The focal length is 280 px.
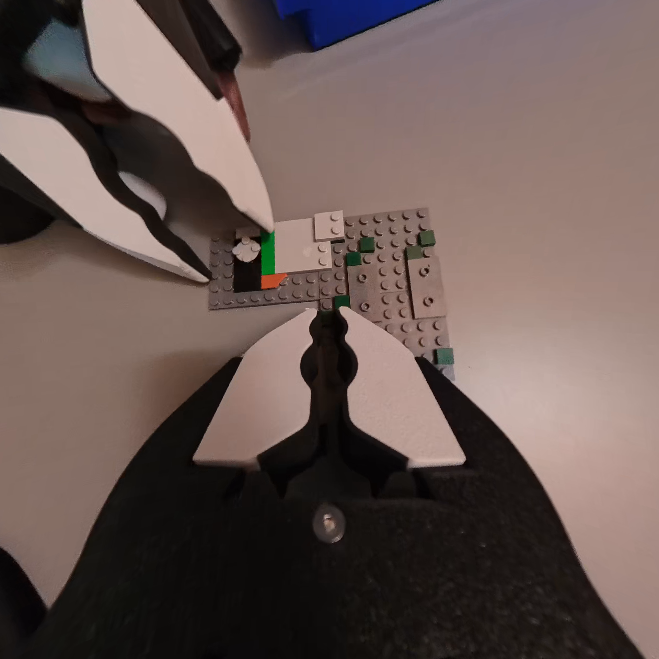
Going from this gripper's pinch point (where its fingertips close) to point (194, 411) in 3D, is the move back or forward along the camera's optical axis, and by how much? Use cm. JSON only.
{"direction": "back", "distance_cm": 6.9}

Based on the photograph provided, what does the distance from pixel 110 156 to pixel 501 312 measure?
20.0 cm

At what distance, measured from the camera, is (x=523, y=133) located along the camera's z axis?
0.164m

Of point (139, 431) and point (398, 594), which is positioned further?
point (139, 431)

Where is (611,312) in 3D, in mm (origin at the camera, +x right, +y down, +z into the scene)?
(141, -9, 139)

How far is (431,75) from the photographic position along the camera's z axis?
17.9 centimetres

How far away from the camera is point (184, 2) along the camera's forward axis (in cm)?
10.3

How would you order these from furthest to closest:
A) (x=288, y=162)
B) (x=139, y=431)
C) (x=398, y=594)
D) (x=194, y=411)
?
(x=288, y=162), (x=139, y=431), (x=194, y=411), (x=398, y=594)

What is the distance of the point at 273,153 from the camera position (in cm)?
17.9

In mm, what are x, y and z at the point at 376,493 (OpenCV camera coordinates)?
(22, 75, 127)

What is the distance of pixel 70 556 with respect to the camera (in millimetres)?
140

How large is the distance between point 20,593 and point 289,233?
22.4cm

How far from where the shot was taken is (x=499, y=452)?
0.065 m

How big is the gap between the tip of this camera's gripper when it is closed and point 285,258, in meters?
0.042

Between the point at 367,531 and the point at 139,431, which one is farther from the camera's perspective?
the point at 139,431

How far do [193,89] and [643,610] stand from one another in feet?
0.891

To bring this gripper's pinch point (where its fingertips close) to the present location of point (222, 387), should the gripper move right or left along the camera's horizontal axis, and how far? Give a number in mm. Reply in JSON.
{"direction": "left", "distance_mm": 32}

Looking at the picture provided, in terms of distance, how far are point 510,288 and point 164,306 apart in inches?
7.65

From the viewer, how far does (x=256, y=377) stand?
8.7cm

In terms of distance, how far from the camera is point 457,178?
0.162 meters

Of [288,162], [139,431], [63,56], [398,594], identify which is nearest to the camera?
[398,594]

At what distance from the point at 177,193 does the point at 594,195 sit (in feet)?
0.809

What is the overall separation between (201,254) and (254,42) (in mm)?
167

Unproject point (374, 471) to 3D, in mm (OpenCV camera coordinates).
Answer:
(12, 36, 71)

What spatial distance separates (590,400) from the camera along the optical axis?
13.1cm

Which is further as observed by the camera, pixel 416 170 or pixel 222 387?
pixel 416 170

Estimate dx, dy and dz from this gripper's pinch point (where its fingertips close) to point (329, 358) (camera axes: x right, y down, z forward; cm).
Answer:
(0.0, 2.4, 0.3)
